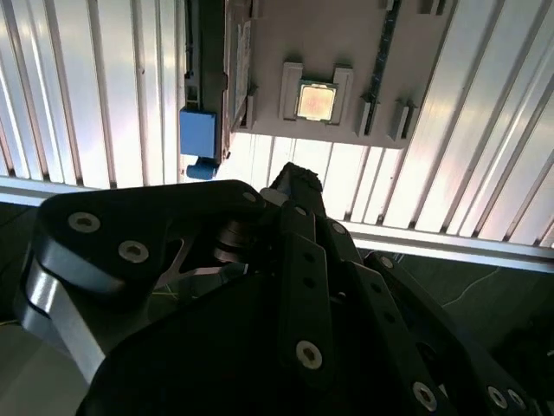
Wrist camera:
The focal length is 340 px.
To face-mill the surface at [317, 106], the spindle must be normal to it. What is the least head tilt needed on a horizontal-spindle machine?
~90 degrees.
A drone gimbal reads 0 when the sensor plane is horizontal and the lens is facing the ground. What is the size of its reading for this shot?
~31 degrees.
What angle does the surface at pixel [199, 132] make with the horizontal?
~1 degree.
